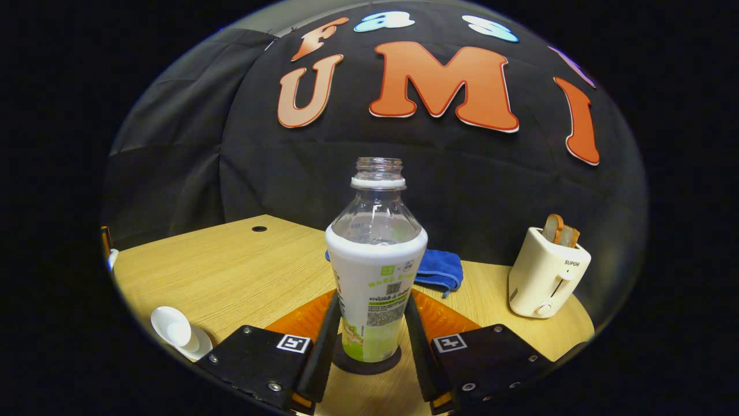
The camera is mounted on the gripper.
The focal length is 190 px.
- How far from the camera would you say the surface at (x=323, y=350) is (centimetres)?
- 6.7 cm from the camera.
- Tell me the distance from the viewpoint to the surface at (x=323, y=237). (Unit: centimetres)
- Depth: 51.6 cm.
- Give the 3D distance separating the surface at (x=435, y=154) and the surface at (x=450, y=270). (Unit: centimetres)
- Around 27.0 cm, point to point.
